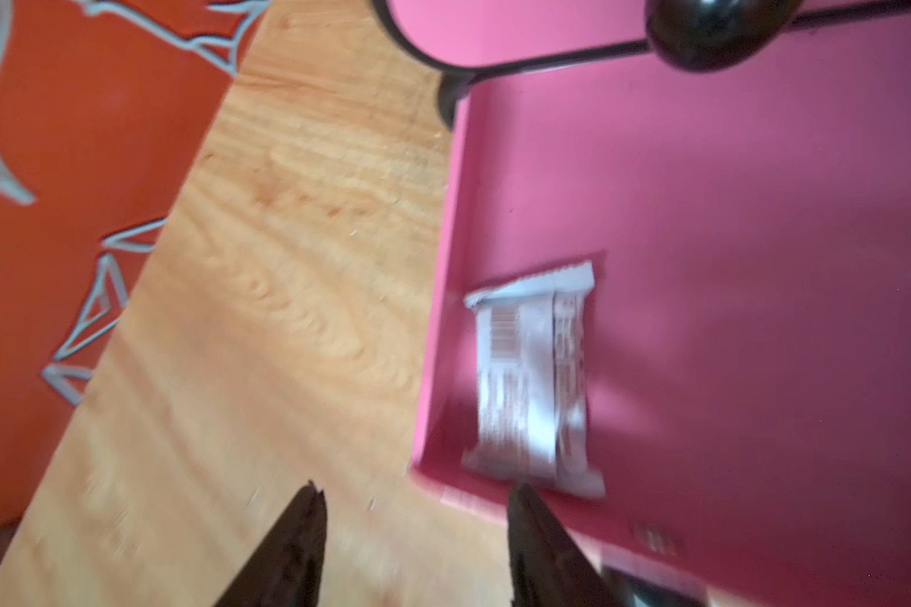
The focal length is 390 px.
### tcp to the glossy round knob seen at 722,1 along the approach axis, how far
Give it in m.
0.051

### Would you need to slide right to line up with the glossy round knob seen at 722,1?
Yes

### Fingertips to the white cookie packet seen at 531,446: how far? Give it in m.
0.069

### Homework: in the wrist camera image, how far above or below the gripper axis is the glossy round knob seen at 722,1? Give it in m. Positive means down.
-0.104

